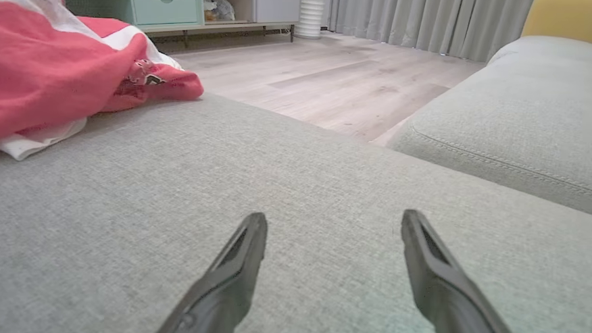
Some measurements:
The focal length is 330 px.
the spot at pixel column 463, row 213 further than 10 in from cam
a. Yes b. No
b
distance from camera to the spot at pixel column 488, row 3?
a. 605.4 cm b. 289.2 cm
b
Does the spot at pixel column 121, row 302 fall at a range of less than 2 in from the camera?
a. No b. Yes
a
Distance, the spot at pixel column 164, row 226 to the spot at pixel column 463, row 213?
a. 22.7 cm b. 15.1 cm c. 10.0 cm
b
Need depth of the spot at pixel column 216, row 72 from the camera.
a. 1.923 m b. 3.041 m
a
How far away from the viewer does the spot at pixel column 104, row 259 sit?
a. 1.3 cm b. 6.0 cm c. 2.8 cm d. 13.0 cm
d
